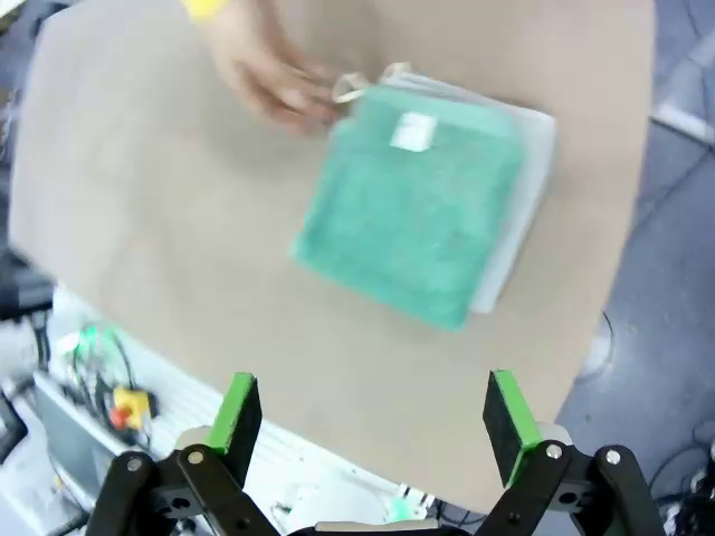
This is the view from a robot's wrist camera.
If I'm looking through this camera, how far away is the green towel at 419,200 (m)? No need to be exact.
0.33 m
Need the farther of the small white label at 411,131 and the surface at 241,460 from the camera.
the small white label at 411,131
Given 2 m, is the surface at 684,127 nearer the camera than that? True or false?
true
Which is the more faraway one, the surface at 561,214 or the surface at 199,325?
the surface at 199,325
